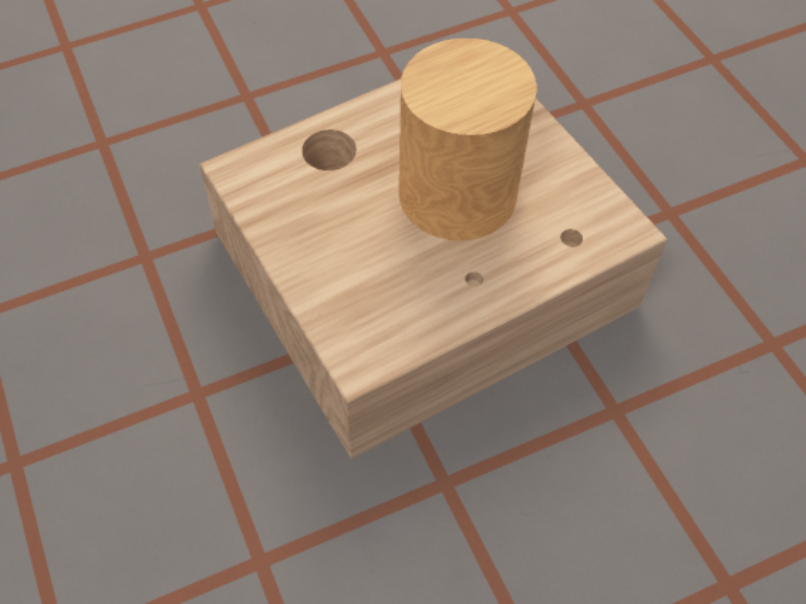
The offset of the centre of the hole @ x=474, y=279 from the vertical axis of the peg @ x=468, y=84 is 33 millimeters.
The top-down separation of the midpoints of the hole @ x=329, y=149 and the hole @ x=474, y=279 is 68 millimeters.
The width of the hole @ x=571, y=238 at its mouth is 7 millimeters.
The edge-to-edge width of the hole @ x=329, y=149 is 18 millimeters.
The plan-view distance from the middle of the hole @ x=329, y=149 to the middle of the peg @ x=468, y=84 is 45 millimeters.
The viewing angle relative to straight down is 33 deg.
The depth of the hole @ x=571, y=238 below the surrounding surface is 6 millimeters.
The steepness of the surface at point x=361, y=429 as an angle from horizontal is 90 deg.
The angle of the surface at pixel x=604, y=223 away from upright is 90 deg.
